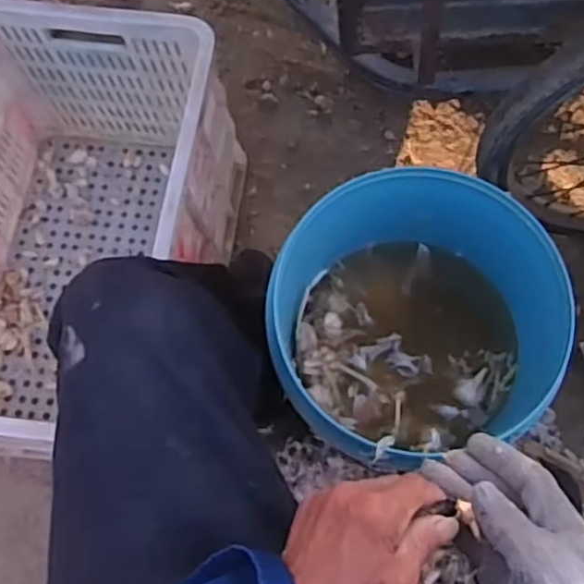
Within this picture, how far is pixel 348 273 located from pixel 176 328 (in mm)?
364

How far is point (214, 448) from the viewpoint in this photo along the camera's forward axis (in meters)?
0.53

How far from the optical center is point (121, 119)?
3.634 ft

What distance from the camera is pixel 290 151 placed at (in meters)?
1.14

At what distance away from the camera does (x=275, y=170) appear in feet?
3.73

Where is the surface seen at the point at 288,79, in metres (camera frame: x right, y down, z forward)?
(0.002, -0.350, 1.162)

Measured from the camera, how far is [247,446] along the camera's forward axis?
1.761 ft

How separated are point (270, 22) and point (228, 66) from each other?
0.337 ft

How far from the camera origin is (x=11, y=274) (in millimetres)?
1098

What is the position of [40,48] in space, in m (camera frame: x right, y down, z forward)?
(-0.325, -0.324, 0.980)

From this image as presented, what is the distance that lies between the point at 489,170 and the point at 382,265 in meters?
0.18

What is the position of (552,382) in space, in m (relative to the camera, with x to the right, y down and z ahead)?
(0.270, 0.093, 0.693)

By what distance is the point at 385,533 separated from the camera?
1.375ft

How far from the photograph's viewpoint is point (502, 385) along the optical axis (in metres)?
0.81

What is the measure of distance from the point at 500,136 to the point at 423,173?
119 millimetres

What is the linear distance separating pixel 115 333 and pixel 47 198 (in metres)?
0.68

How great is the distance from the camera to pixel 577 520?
438 millimetres
